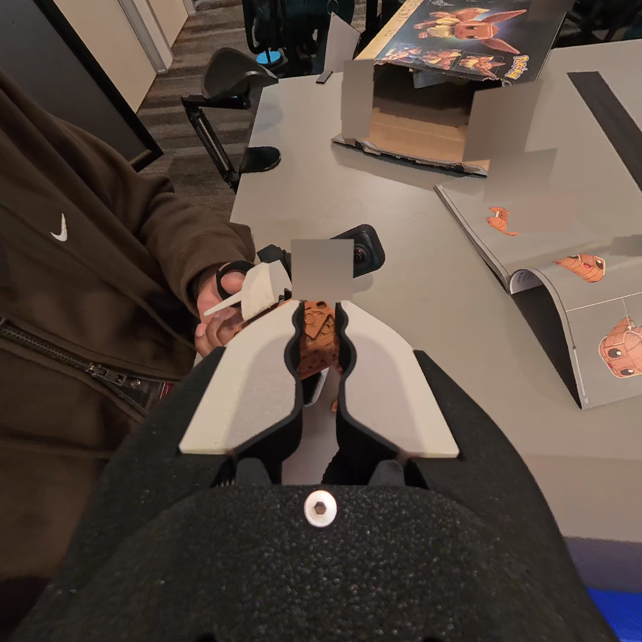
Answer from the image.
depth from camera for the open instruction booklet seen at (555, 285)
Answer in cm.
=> Its depth is about 26.0 centimetres.
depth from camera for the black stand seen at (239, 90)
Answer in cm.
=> Its depth is about 41.3 centimetres.
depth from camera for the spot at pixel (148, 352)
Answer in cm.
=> Its depth is about 28.3 centimetres.
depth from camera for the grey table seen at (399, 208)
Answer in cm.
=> Its depth is about 38.9 centimetres.
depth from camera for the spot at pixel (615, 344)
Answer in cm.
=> Its depth is about 25.4 centimetres.
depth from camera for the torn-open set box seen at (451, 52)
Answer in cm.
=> Its depth is about 40.2 centimetres.
